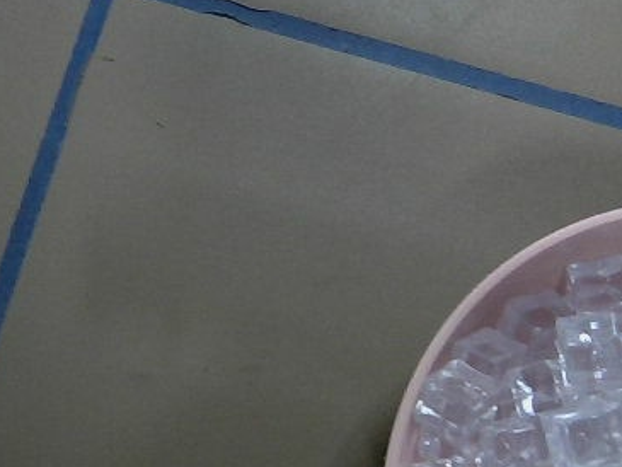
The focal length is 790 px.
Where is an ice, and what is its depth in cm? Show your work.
Location: (607, 283)
Opposite edges: (599, 259), (607, 308)
Apparent span = sqrt((607 - 599)**2 + (308 - 259)**2) = 50 px
Actual span ~ 1.8 cm
Depth = focal length * actual span / apparent span = 790 * 1.8 / 50 = 28.4 cm
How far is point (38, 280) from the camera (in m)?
0.349
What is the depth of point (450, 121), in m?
0.360
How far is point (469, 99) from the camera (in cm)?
36.1
